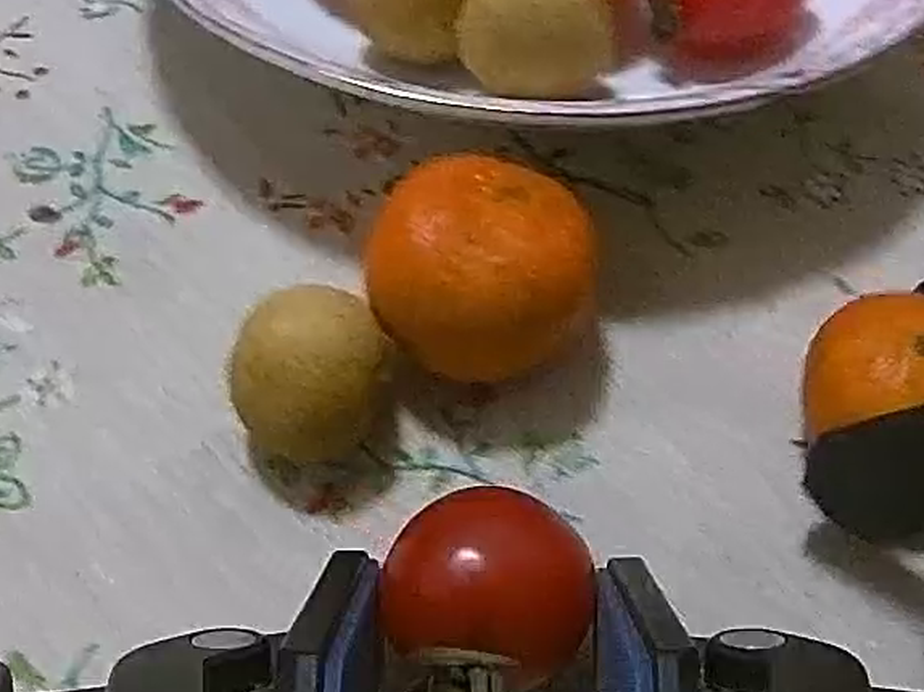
Query: The longan at (x=313, y=374) is the destination. Which way should the small mandarin at (x=887, y=350) be pushed: left or right?
Result: Left.
Query: The larger mandarin at (x=482, y=269) stays put; if you carried the longan at (x=313, y=374) there, would you move it right or left across the image?
Result: Right.
Query: Is the width of the longan at (x=313, y=374) shorter than 0.5 inches?
Result: No.
Query: Which way, left or right, should the longan at (x=313, y=374) be dragged across the image to reach the red cherry tomato at (x=482, y=562)?
Result: Right.
Query: Given the red cherry tomato at (x=482, y=562), is the small mandarin at (x=887, y=350) down or up from it in the picture?
Result: Up.
Query: In the image, is the larger mandarin at (x=482, y=269) up or down from the longan at (x=313, y=374)?
Result: Up.
